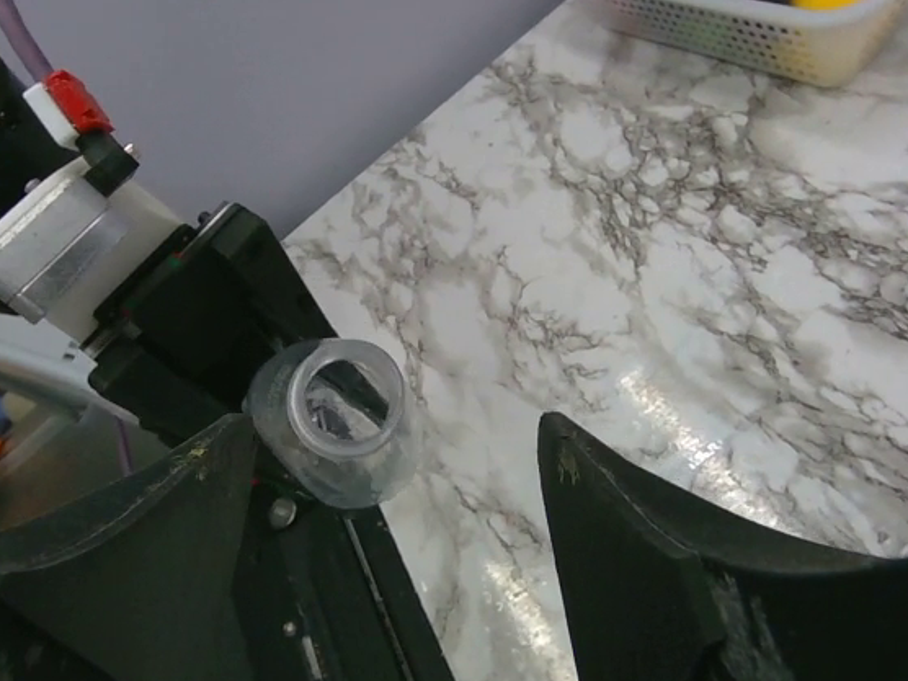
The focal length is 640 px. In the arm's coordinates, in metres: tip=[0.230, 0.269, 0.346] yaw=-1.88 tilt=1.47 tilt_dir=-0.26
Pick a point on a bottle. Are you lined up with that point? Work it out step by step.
Bottle: at (330, 402)
Spot straight below the gripper: (666, 633)
Error right in the picture: about -0.024 m
Error up in the picture: about 0.015 m
Picture right, in the arm's axes = (cos(yaw), sin(yaw)) = (cos(-1.88), sin(-1.88)) = (-0.304, -0.953)
Picture up, in the arm's axes = (-sin(yaw), cos(yaw)) = (0.953, -0.304)
Move = error right * picture right + error up * picture up = -0.024 * (-0.304, -0.953) + 0.015 * (0.953, -0.304) = (0.022, 0.018) m
New position = tip + move = (0.230, 0.269) + (0.022, 0.018) = (0.252, 0.287) m
Length of the move = sqrt(0.022^2 + 0.018^2) = 0.028 m
Lined up (within 0.02 m)? 0.028 >= 0.02, so no
